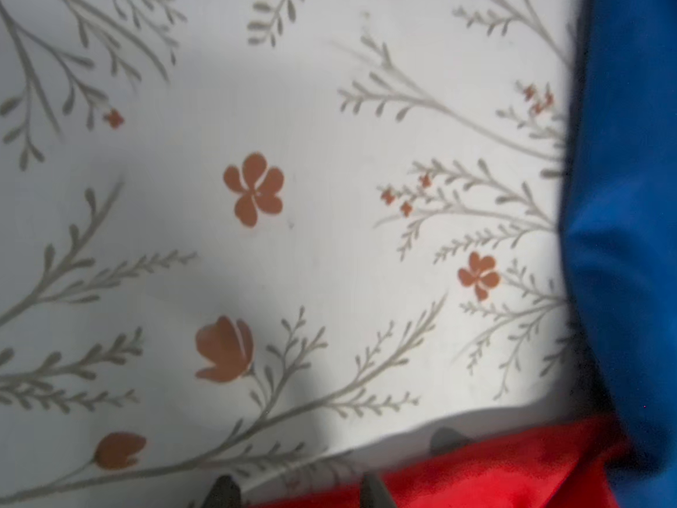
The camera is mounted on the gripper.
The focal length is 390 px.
Between the point at 557,257 and the point at 251,102, what's closest to the camera?
point at 251,102
Work out how far the point at 322,181 is from the camera's viewpoint. Use centimeters. Leave out the unit.
11.0
Depth reading at the point at 594,166? Use centimeters. Leave out the unit.
13.6
